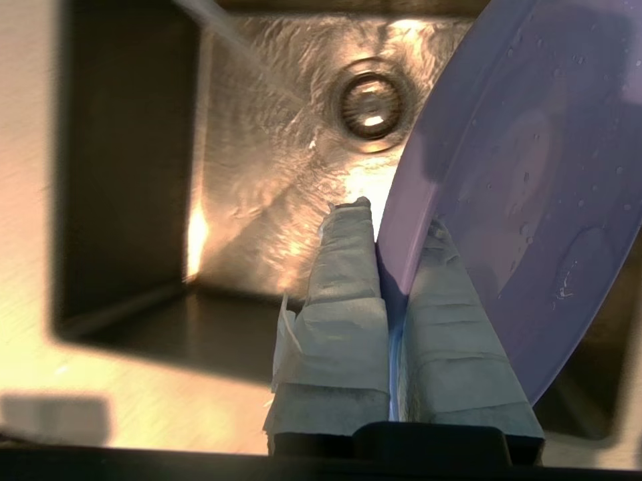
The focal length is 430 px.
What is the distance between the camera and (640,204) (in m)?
0.217

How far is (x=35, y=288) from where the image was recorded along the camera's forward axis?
41.7 cm

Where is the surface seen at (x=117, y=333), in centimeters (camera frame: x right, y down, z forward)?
(-21.4, 9.8, 46.4)

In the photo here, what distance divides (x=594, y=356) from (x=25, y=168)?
21.25 inches

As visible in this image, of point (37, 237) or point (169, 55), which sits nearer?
point (37, 237)

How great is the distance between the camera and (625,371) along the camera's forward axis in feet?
1.026

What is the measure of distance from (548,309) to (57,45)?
48.0 cm

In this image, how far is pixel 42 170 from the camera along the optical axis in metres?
0.426

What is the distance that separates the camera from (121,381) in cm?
39.8

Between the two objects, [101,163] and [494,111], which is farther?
[101,163]

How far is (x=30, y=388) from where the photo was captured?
41.7cm

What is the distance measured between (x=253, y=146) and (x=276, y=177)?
0.052m

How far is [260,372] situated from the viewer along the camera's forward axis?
1.316ft

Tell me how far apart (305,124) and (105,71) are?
239 millimetres

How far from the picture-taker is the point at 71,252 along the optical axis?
0.454 metres

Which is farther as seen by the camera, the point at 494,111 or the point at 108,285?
the point at 108,285

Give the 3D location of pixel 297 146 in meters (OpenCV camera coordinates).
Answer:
(-0.031, -0.128, 0.586)
